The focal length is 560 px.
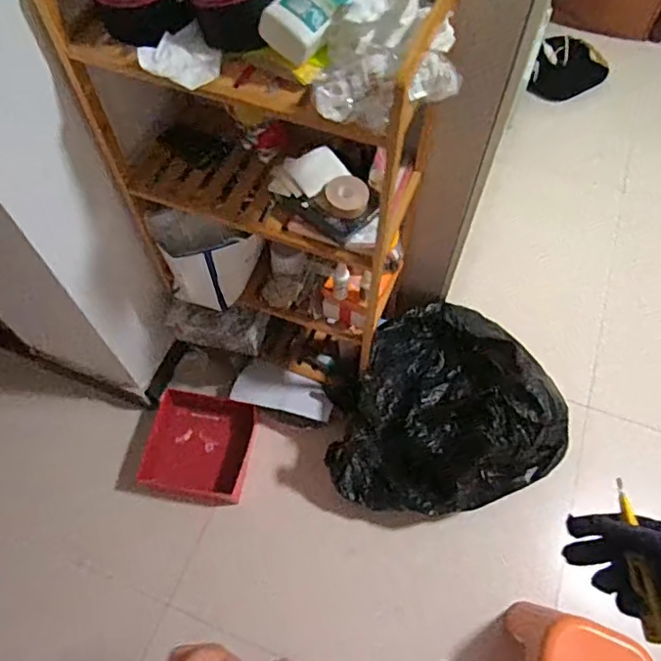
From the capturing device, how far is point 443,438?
53.23 inches

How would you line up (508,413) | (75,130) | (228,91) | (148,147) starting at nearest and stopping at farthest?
(228,91), (75,130), (148,147), (508,413)

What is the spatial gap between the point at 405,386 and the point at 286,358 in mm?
351

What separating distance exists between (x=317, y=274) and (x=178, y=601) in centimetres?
89.6

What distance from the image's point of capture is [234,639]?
1.409 metres

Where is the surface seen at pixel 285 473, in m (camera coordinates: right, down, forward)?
(-0.121, 0.379, 1.497)

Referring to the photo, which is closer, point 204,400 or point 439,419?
point 439,419

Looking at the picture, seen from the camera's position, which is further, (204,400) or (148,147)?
(204,400)

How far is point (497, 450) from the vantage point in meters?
1.305

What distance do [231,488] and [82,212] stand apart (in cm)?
82.9

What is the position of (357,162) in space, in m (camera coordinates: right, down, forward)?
(0.048, -0.299, 0.979)

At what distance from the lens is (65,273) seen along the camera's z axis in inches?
40.36

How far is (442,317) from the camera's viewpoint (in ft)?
4.866

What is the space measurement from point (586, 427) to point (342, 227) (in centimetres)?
107.5

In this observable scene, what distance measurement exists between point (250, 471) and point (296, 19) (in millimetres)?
1139

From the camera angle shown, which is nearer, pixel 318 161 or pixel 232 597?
pixel 318 161

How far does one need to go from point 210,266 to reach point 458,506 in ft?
2.686

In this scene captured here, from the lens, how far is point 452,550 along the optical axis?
4.848ft

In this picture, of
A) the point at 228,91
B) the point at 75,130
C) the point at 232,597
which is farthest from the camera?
the point at 232,597

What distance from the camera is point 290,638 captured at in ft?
4.690

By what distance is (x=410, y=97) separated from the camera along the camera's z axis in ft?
2.279

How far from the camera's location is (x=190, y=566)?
1450mm

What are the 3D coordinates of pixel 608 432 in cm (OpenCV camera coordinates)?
(80.3, 29.4, 161.4)
